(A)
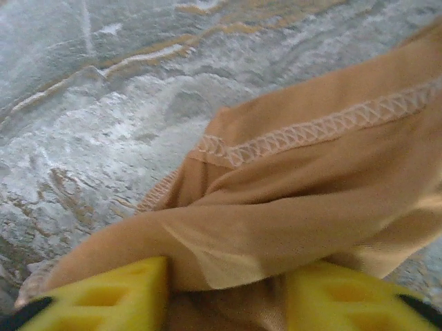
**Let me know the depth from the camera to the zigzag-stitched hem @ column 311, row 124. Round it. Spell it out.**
eight centimetres

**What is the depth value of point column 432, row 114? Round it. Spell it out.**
seven centimetres

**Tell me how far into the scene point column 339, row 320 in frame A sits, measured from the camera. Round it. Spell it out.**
five centimetres

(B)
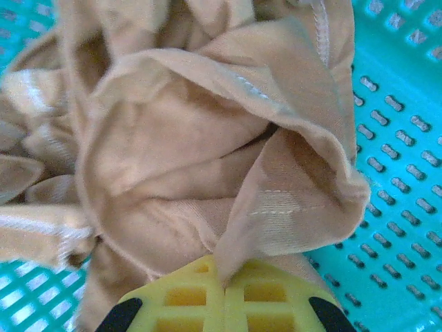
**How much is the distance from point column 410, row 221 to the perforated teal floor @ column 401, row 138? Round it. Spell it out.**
four centimetres

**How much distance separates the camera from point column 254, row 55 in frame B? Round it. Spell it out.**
nine centimetres

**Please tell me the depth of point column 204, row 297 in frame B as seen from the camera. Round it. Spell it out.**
seven centimetres

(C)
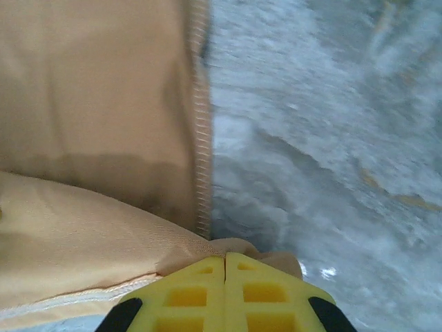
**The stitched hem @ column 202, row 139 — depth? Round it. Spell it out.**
twelve centimetres

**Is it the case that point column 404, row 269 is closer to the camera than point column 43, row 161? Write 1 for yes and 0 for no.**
1

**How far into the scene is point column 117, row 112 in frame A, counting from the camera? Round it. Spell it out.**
eleven centimetres

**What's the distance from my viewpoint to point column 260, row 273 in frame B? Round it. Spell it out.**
eight centimetres

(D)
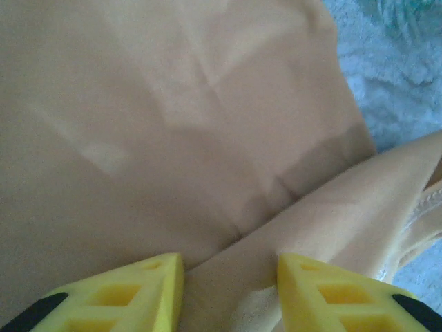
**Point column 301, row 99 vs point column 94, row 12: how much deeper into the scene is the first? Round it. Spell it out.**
four centimetres

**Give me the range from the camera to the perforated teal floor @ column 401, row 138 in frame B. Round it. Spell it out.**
thirteen centimetres

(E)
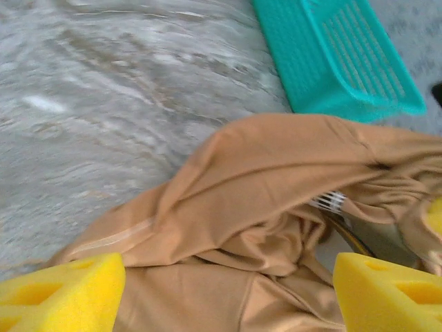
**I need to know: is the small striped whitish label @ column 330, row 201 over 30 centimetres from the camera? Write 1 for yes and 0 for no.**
0

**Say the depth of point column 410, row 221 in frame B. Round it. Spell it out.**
fourteen centimetres

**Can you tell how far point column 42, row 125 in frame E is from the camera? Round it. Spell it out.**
twenty-three centimetres

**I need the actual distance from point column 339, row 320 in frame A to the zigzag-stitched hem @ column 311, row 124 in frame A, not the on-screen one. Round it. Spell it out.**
five centimetres

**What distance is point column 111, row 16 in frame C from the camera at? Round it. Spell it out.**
twelve centimetres

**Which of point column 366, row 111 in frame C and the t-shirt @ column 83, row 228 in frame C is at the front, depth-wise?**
point column 366, row 111 in frame C

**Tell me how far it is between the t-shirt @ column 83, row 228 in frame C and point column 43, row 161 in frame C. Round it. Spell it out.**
five centimetres

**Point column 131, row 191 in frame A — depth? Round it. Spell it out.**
eleven centimetres

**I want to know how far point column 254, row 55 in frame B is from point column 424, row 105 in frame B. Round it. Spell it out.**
nine centimetres

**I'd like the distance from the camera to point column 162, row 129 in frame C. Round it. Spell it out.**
twelve centimetres

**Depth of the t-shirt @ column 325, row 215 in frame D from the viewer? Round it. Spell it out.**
eleven centimetres

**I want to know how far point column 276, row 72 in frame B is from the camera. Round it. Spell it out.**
nine centimetres

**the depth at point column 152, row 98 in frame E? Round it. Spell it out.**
thirty centimetres

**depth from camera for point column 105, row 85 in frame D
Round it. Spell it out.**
nine centimetres

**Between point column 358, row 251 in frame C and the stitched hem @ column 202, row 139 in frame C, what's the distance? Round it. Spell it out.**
eight centimetres

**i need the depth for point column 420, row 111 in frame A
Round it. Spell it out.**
seven centimetres

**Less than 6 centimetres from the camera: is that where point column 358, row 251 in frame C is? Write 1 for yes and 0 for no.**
0

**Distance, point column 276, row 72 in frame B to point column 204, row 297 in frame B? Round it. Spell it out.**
seven centimetres

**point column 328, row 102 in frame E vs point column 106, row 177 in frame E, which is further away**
point column 328, row 102 in frame E

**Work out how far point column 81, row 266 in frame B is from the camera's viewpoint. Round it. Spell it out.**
sixteen centimetres

